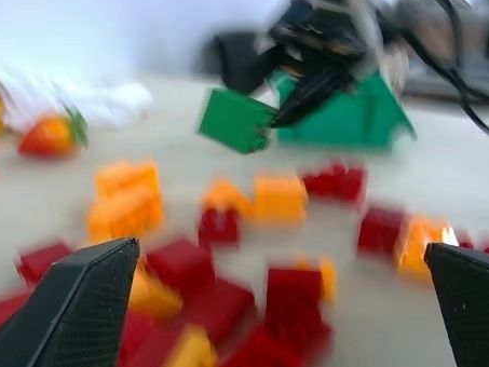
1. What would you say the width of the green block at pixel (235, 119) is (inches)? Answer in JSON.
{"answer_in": 2.2}
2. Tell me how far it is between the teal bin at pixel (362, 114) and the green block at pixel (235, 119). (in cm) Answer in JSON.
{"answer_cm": 26.4}
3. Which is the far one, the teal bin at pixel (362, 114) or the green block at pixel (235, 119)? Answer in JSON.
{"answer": "teal bin"}
